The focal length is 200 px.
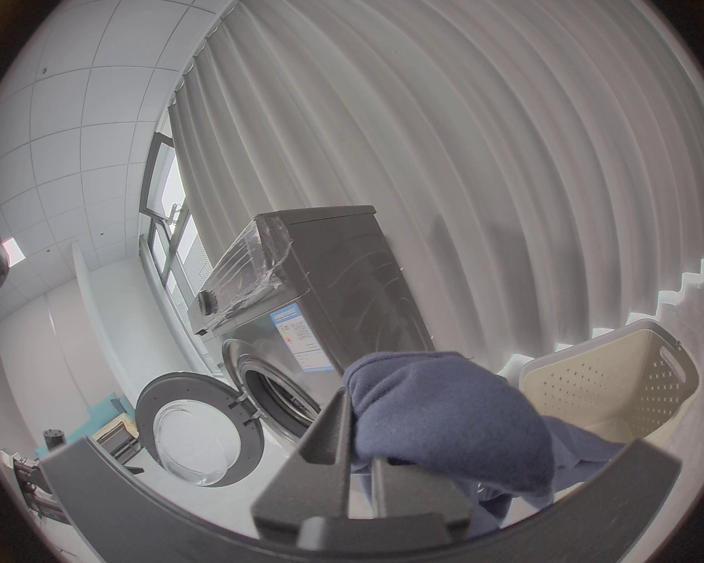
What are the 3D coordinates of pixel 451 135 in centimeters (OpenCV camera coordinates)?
(33.2, -49.5, 53.9)

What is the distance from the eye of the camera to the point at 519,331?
0.652 metres

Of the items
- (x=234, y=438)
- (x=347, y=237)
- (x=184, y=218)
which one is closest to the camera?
(x=347, y=237)

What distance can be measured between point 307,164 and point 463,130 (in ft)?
1.964

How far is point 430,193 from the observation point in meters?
0.583

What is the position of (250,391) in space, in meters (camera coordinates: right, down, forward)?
(-0.307, 0.328, 0.517)

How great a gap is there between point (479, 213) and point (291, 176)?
800mm

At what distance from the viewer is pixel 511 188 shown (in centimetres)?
46.9

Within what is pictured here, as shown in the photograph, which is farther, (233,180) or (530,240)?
(233,180)

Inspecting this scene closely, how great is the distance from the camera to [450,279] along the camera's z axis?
706mm

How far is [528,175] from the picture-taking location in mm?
463

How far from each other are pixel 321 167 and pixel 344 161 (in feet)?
0.469

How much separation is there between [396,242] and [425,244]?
0.400 feet

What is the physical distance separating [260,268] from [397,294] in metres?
0.347

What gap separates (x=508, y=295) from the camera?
648 mm

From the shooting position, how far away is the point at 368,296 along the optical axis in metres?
0.382

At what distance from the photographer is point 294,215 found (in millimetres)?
291

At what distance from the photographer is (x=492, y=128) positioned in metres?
0.441

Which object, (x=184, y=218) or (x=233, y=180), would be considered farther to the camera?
(x=184, y=218)

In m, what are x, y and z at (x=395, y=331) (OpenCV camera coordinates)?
(0.095, 0.109, 0.423)

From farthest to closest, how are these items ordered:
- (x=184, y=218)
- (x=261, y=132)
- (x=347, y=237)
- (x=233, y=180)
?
(x=184, y=218) > (x=233, y=180) > (x=261, y=132) > (x=347, y=237)

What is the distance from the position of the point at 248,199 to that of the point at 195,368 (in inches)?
143.93

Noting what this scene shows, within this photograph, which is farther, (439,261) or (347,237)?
(439,261)
